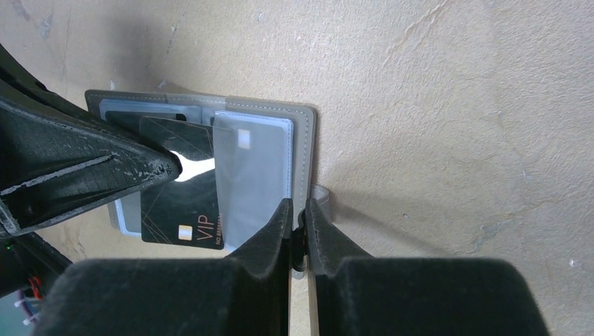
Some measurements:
In the pointing direction, the distance still to close between the jaws and the black VIP card at 183,210 is 23 millimetres.
The off-center distance of the black VIP card at 183,210 from the gripper centerline is 75 millimetres to the left.
